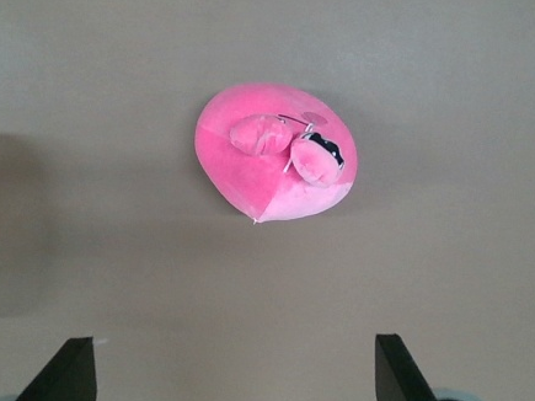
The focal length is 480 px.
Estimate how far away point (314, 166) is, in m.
0.455
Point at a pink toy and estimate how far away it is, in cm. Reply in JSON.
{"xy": [277, 151], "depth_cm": 47.1}
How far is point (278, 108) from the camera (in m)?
0.490
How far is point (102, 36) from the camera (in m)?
0.606
